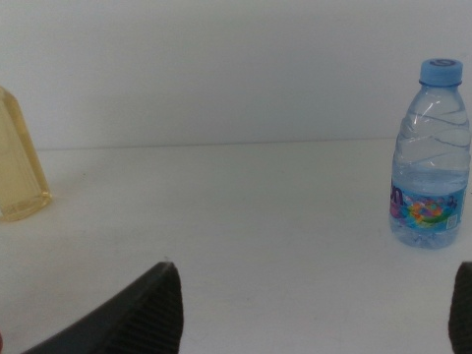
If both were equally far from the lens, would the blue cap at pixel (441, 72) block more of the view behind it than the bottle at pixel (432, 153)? no
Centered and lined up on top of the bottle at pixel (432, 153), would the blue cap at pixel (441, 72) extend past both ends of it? no
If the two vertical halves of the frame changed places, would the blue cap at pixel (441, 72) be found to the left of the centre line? yes
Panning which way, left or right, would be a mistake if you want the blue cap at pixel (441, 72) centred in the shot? left
